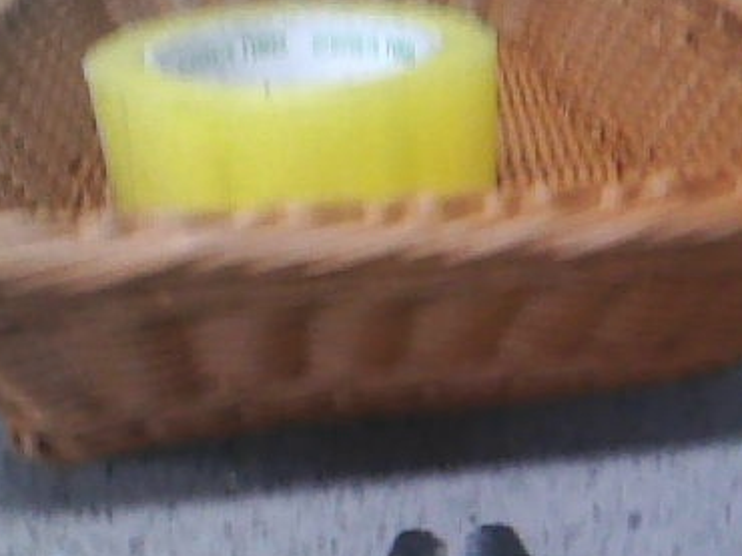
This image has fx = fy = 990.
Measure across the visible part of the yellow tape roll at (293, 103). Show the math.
Real size ~ 10.2 cm
Edge pixels: (96, 117), (498, 93)
Size in pixels = sqrt((498 - 96)**2 + (117 - 93)**2) = 403 px
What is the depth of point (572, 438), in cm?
21.9
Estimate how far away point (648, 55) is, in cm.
32.6
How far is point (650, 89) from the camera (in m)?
0.32
